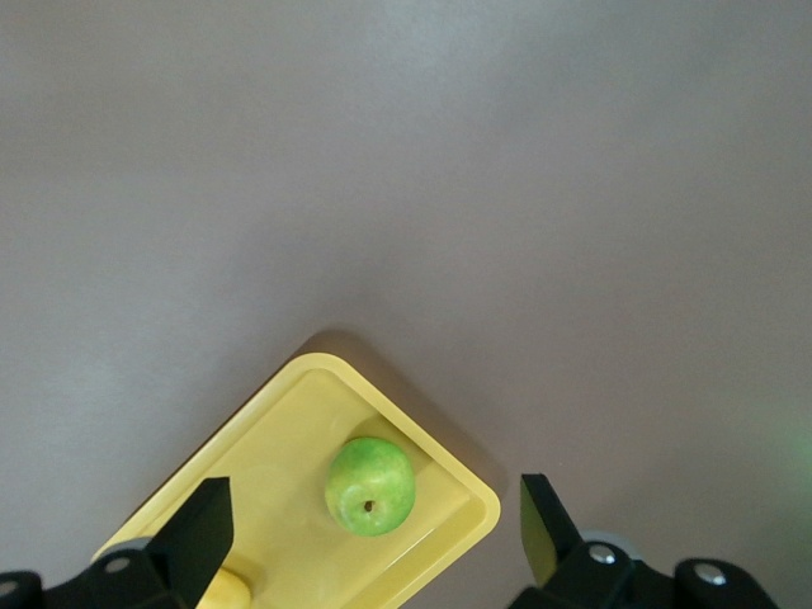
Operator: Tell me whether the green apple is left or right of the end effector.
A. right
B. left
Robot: B. left
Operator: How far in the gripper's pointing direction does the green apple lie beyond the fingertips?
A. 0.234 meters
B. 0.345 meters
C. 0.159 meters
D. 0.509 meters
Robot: A. 0.234 meters
